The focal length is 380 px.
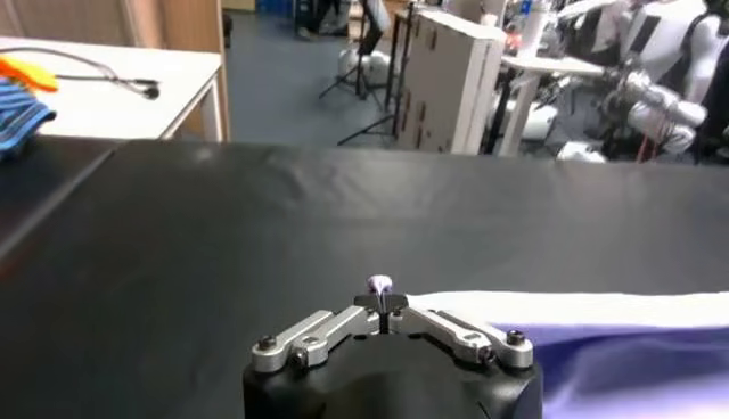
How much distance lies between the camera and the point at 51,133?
1.788 ft

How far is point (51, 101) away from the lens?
0.637m

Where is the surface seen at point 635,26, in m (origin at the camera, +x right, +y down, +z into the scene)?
(1.283, -0.875, 1.761)

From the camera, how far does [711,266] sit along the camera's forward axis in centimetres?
43.2

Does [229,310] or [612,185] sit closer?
[229,310]

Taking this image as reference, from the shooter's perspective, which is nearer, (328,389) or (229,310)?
(328,389)

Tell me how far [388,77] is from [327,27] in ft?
9.624

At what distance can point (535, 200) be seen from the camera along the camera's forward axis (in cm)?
51.3

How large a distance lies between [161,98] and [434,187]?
562mm

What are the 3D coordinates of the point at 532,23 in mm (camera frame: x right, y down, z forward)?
(575, -645, 1276)

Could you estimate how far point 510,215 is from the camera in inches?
18.73

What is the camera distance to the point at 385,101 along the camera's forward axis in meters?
3.314

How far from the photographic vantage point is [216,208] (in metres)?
0.423

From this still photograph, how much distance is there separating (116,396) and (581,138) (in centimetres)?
354.6

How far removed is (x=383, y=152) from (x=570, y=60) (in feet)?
4.057

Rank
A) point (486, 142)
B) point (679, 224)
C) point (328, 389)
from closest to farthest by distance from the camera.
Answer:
1. point (328, 389)
2. point (679, 224)
3. point (486, 142)

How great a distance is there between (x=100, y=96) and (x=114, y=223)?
439 mm

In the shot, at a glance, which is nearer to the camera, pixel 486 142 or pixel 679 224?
pixel 679 224

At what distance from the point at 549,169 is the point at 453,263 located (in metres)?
0.316

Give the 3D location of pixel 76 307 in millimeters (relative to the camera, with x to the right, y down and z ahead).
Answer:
(-228, 77, 293)

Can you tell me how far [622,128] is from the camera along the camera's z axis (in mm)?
2064

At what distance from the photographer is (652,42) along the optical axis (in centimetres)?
167.6

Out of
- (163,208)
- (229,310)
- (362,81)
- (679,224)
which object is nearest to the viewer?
(229,310)
